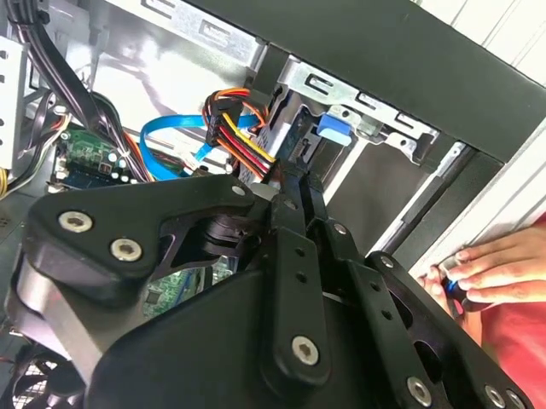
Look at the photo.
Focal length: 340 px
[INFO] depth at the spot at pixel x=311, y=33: 13.0 cm
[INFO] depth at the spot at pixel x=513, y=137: 16.0 cm
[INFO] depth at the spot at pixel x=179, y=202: 9.4 cm
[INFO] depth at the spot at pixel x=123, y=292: 6.9 cm
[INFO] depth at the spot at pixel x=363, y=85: 14.2 cm
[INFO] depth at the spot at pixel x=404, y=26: 13.1 cm
